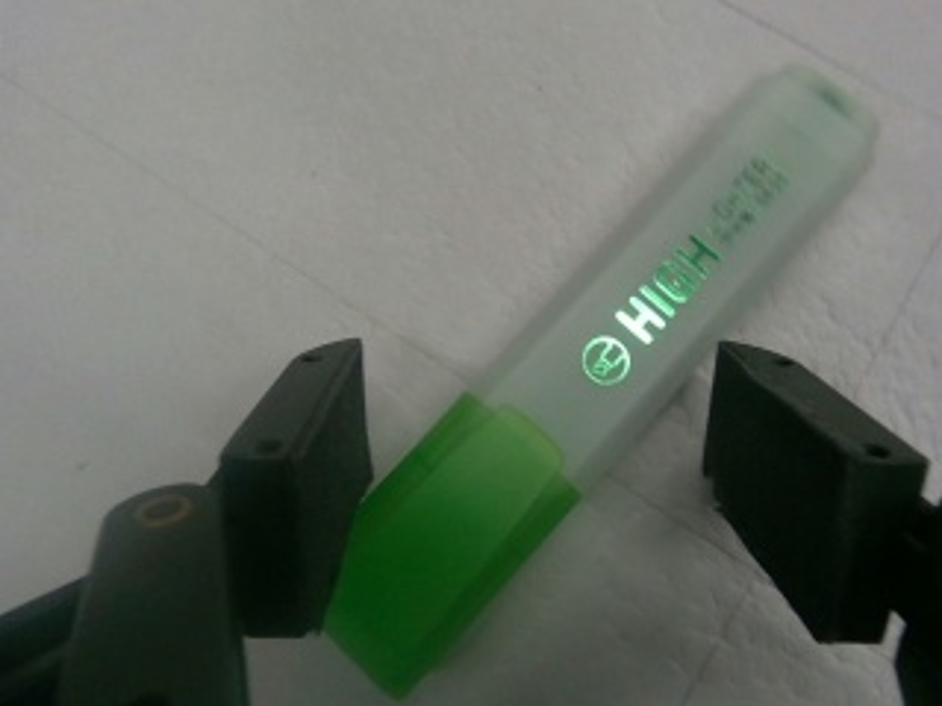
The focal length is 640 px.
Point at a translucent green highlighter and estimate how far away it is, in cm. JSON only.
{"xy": [475, 495], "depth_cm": 8.9}
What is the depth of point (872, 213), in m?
0.117
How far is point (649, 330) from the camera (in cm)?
9.7
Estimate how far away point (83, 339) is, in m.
0.110
